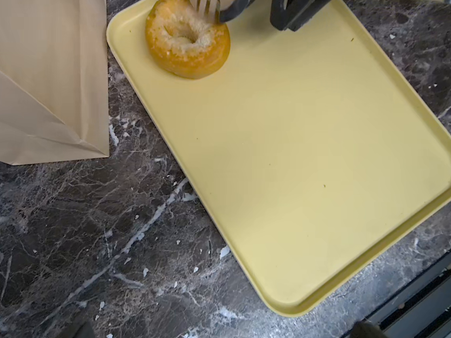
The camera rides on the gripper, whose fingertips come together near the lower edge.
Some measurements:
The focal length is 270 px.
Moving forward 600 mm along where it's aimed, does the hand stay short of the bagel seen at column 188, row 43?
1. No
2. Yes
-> 1. No
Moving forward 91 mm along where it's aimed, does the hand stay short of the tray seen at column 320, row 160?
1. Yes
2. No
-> 1. Yes
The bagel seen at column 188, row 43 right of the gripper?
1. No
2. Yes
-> 1. No
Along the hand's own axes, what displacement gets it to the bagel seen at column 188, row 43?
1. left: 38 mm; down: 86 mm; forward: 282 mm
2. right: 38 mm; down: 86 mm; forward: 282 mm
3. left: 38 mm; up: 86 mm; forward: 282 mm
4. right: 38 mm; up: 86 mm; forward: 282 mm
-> 3. left: 38 mm; up: 86 mm; forward: 282 mm
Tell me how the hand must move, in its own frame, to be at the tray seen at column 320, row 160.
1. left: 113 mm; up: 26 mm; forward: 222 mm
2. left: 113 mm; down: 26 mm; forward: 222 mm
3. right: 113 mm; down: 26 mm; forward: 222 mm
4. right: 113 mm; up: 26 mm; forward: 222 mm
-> 3. right: 113 mm; down: 26 mm; forward: 222 mm
